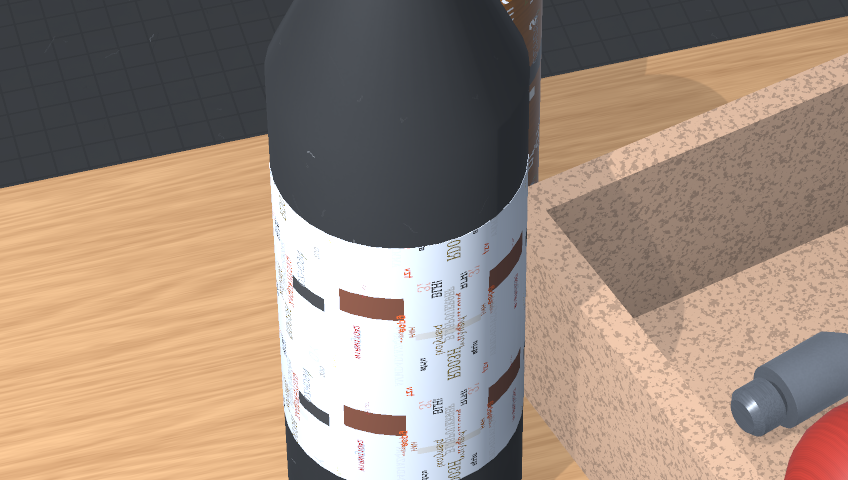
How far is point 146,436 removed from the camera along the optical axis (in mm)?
1137

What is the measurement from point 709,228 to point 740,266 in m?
0.030

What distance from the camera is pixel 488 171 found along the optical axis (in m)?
0.980

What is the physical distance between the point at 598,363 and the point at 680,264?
93mm

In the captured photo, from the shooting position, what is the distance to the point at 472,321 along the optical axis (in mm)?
1021

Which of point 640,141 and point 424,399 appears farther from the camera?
point 640,141

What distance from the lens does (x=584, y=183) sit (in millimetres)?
1109

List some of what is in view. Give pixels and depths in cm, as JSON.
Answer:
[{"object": "plug", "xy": [794, 385], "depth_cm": 111.8}]

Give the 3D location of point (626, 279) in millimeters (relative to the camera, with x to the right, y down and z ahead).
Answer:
(67, 13, 1149)

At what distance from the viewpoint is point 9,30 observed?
261.4 cm

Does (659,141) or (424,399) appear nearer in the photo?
(424,399)

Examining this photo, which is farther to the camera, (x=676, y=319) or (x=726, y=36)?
(x=726, y=36)

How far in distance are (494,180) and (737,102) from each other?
173 millimetres

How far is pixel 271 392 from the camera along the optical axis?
1.149 metres

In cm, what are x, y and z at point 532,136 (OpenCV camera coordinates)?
(3.6, -3.4, 114.3)

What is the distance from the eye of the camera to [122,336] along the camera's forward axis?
1166mm

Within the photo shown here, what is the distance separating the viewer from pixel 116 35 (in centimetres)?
260.9
